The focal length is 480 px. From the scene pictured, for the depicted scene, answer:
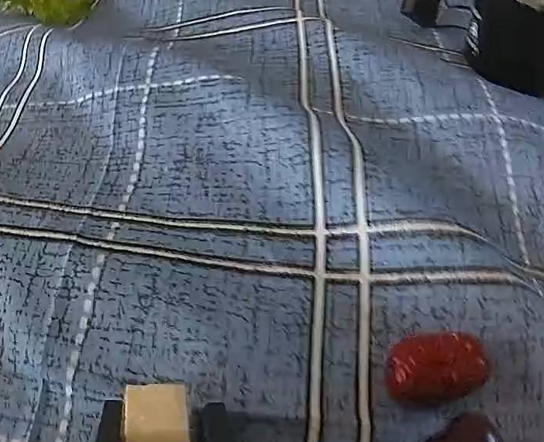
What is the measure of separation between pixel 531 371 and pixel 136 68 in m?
0.199

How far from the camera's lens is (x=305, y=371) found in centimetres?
12.9

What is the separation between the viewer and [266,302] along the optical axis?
142 mm

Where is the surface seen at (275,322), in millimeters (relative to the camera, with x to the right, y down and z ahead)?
(1, 29, 138)

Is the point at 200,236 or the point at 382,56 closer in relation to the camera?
the point at 200,236

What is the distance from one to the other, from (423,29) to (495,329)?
19.6 cm

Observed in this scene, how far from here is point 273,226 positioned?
15.9cm

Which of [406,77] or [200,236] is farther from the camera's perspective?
[406,77]

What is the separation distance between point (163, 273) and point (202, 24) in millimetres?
166

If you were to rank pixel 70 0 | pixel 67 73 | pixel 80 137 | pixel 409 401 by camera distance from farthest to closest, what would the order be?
pixel 70 0 > pixel 67 73 > pixel 80 137 > pixel 409 401

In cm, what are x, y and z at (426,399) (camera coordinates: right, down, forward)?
(4.4, 4.6, 11.8)

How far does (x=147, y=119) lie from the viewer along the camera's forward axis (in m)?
0.191

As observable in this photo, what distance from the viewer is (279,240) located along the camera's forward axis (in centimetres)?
15.6

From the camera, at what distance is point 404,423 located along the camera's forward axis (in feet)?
0.392

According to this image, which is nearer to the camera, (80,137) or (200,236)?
(200,236)

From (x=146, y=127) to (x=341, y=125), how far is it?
0.078 meters

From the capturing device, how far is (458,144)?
187 millimetres

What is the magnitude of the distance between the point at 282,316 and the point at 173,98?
0.351 ft

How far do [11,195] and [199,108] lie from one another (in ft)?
0.275

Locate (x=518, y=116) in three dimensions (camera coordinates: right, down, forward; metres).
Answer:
(0.111, -0.049, 0.188)

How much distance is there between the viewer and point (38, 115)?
20.0 centimetres

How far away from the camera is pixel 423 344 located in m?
0.121

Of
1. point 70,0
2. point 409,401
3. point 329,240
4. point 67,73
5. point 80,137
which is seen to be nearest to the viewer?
point 409,401
